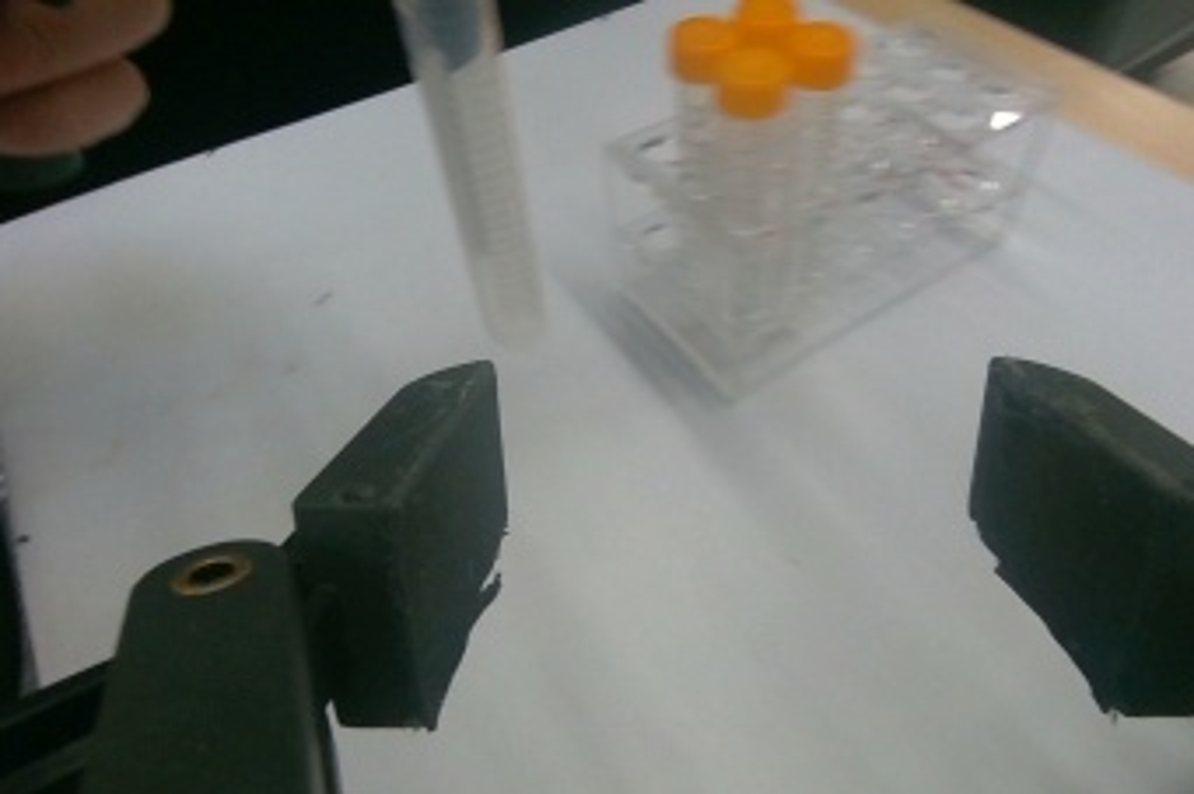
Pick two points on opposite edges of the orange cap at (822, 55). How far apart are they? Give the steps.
Actual span ≈ 1.7 cm
Endpoints: (793, 55), (852, 55)
Apparent span = 852 − 793 = 59 px
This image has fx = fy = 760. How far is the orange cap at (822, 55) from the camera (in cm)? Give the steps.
Distance = focal length × actual span / apparent span = 760 × 1.7 / 59 = 21.9 cm
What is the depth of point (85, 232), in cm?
36.5
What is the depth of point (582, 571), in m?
0.249
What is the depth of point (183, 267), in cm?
34.8
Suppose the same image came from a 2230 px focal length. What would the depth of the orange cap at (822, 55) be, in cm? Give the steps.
Distance = focal length × actual span / apparent span = 2230 × 1.7 / 59 = 64.3 cm
